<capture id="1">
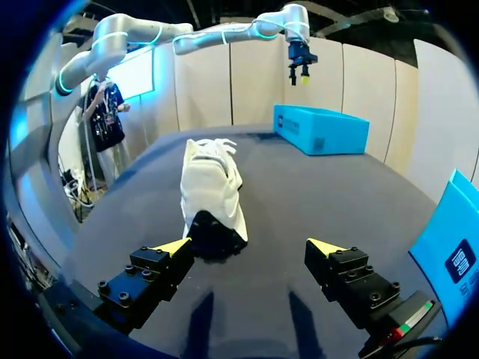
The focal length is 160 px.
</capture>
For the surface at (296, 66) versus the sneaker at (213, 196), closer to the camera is the sneaker at (213, 196).
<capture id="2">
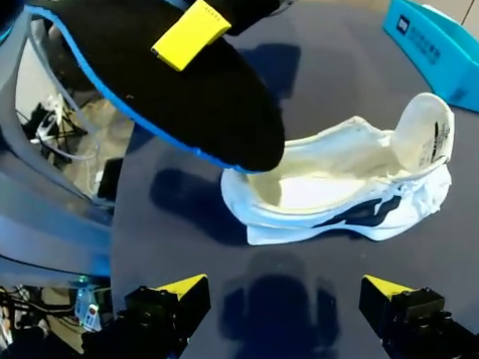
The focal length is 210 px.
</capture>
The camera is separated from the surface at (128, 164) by 33.3 centimetres.
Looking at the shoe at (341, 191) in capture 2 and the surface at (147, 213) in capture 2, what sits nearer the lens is the shoe at (341, 191) in capture 2.
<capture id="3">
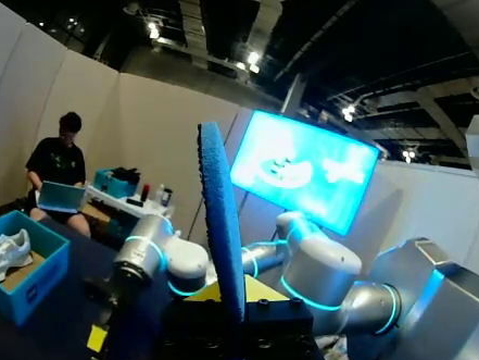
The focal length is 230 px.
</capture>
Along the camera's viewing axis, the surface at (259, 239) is 228.4 centimetres out.
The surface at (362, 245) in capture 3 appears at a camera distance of 242.9 centimetres.
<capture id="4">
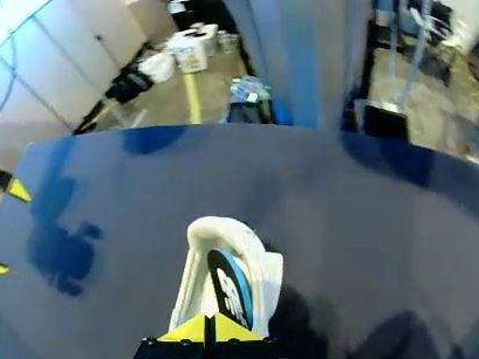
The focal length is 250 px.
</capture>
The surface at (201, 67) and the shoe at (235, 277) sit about 213.6 centimetres from each other.
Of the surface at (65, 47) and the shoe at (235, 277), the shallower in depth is the shoe at (235, 277).
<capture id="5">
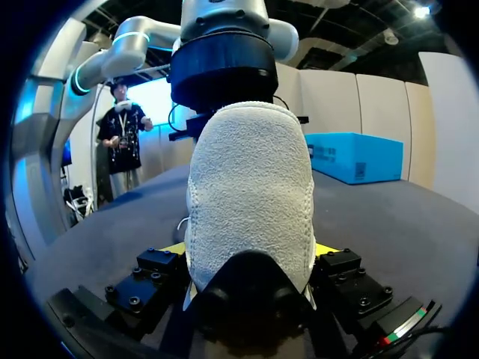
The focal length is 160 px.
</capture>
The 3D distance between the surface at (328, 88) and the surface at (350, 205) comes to 197.7 centimetres.
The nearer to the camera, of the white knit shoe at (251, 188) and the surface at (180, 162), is the white knit shoe at (251, 188).
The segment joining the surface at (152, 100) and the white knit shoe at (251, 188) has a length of 219.8 centimetres.
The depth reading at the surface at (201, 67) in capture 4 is 199.1 centimetres.
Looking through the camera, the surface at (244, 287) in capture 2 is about 22.1 centimetres away.
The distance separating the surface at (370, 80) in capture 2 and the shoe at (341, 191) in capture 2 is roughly 28.4 centimetres.
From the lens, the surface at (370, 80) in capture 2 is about 32.9 centimetres away.
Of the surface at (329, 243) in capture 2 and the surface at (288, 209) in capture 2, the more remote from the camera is the surface at (329, 243) in capture 2.
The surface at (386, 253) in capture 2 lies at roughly 20.2 centimetres from the camera.
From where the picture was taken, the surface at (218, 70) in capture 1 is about 132.7 centimetres away.
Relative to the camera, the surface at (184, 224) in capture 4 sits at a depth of 33.2 centimetres.
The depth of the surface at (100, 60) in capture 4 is 193.3 centimetres.
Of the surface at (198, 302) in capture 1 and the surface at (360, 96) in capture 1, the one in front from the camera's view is the surface at (198, 302) in capture 1.
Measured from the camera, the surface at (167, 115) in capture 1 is 167.4 centimetres away.
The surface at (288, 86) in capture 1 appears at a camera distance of 166.4 centimetres.
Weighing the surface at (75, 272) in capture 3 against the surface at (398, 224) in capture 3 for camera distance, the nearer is the surface at (75, 272) in capture 3.
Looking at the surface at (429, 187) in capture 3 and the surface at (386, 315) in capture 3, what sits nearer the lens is the surface at (386, 315) in capture 3.
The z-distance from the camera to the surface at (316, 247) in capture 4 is 27.6 centimetres.
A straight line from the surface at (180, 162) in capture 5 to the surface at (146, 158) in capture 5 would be 47.3 centimetres long.
